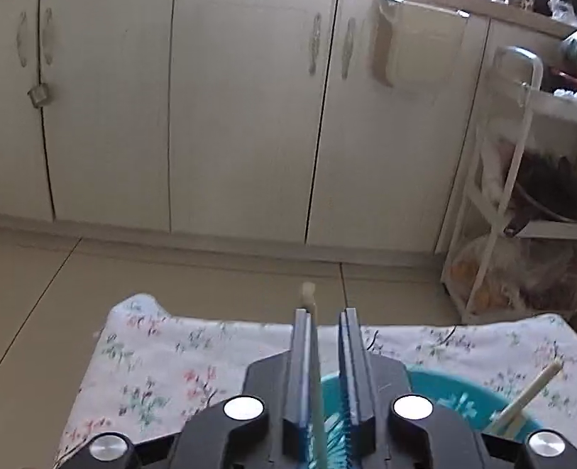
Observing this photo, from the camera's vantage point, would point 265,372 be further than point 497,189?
No

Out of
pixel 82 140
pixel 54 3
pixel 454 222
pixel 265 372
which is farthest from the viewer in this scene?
pixel 454 222

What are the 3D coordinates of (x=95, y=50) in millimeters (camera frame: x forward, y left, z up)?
(916, 475, 437)

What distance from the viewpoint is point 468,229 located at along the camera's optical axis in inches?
41.04

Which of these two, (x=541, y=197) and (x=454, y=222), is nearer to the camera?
(x=541, y=197)

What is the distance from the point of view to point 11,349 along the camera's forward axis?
0.839m

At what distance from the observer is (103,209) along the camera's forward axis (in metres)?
1.150

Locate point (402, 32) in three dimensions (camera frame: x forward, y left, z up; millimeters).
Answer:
(779, -222, 401)

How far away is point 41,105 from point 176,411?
3.238 ft

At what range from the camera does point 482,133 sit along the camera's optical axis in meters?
0.977

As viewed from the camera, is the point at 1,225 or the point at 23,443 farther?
the point at 1,225

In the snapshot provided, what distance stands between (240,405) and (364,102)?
984 millimetres

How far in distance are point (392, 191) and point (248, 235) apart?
1.326ft

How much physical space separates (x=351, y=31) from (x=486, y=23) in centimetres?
32.9

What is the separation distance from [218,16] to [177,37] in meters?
0.107

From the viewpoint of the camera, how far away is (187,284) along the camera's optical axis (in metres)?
1.127

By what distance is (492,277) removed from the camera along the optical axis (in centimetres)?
96.0

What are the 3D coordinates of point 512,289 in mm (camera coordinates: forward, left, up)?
(967, -548, -140)

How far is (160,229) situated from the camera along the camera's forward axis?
118.3 cm

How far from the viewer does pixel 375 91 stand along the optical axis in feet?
3.181

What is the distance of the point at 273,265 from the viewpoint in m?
1.235

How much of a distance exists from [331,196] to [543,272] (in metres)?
0.587

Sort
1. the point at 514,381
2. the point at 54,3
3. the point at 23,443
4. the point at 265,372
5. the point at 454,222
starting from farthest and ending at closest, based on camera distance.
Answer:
the point at 454,222 > the point at 54,3 > the point at 23,443 > the point at 514,381 > the point at 265,372
